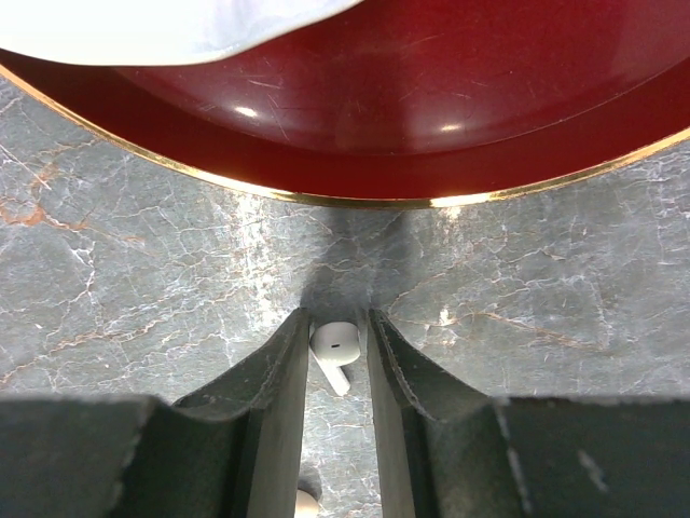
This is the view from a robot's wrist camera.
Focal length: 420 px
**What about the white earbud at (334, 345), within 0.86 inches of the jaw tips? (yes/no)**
Yes.

